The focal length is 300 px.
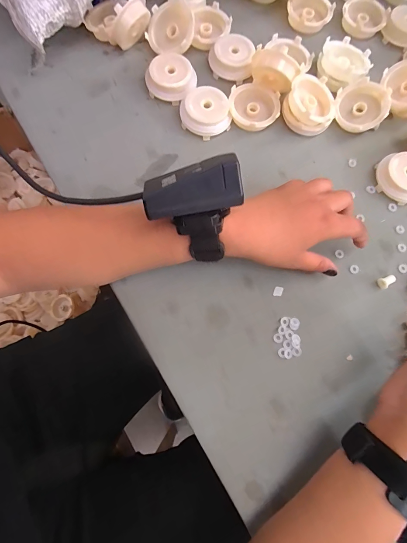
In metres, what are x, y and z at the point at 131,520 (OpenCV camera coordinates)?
(-0.076, 0.259, 0.315)

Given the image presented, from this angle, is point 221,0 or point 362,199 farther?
point 221,0

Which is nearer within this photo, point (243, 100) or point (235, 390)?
point (235, 390)

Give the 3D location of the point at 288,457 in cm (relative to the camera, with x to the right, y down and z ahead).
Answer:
(7.4, 16.2, 26.4)

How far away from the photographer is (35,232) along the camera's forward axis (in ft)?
0.819

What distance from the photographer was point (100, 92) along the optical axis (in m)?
0.353

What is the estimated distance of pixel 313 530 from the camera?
20.9cm

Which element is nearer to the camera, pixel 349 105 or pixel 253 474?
pixel 253 474

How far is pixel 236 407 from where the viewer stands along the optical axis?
267 mm

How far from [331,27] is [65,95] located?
1.172ft

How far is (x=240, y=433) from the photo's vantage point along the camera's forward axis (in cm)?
26.4

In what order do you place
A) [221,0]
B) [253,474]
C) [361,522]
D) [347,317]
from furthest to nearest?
[221,0] > [347,317] > [253,474] > [361,522]

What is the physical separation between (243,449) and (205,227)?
194 millimetres

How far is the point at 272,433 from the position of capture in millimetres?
269

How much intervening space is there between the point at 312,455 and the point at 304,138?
32.9 cm

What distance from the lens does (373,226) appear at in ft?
1.074

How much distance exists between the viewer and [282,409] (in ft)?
0.907

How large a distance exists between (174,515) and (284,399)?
181 millimetres

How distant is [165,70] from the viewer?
343 mm

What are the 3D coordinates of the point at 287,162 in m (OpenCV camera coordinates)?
(0.096, -0.124, 0.343)

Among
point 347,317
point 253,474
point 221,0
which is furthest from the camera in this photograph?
point 221,0

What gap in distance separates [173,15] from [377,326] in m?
0.421

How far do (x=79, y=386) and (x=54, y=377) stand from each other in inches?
1.25
